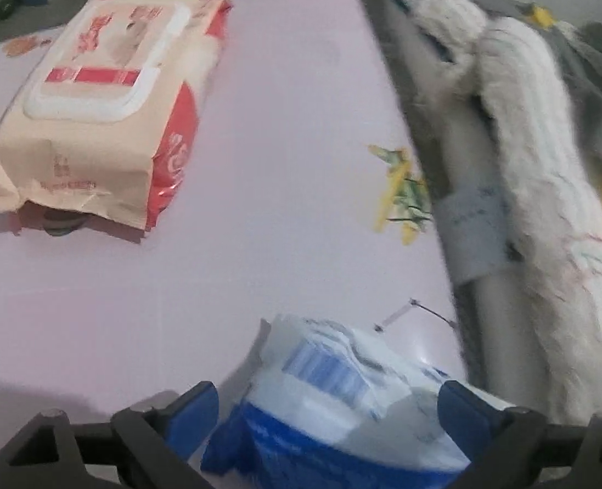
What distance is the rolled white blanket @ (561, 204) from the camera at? 19.1 cm
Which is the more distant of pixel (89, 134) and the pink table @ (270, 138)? The pink table @ (270, 138)
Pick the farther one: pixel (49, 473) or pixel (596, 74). Pixel (596, 74)
